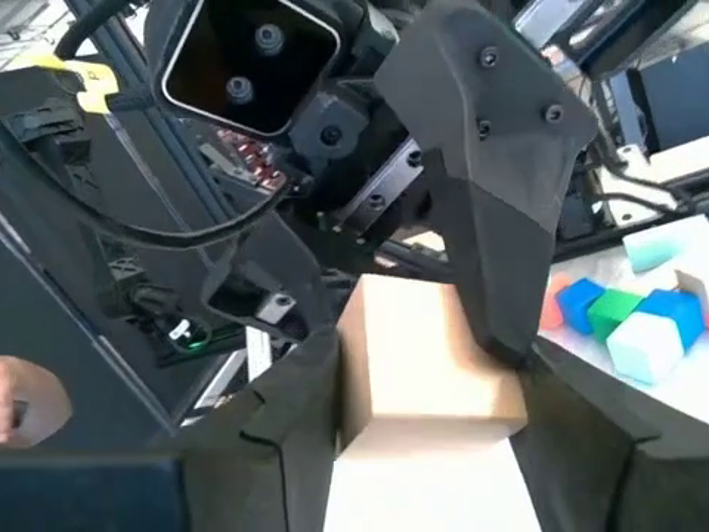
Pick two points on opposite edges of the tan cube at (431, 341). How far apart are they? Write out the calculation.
Physical size ≈ 3.3 cm
Edges: (430, 282), (434, 449)
Size in the image = √((434 − 430)² + (449 − 282)²) = 167 px
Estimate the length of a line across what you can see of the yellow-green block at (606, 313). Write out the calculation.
Physical size ≈ 3.5 cm
Edges: (593, 329), (625, 293)
Size in the image = √((625 − 593)² + (329 − 293)²) = 48 px
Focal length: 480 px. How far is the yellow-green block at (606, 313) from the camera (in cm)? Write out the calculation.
Depth = focal length × physical size / size in the image = 480 × 3.5 / 48 = 35.0 cm
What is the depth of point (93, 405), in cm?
162.0
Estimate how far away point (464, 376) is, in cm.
8.9
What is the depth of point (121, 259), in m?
0.683
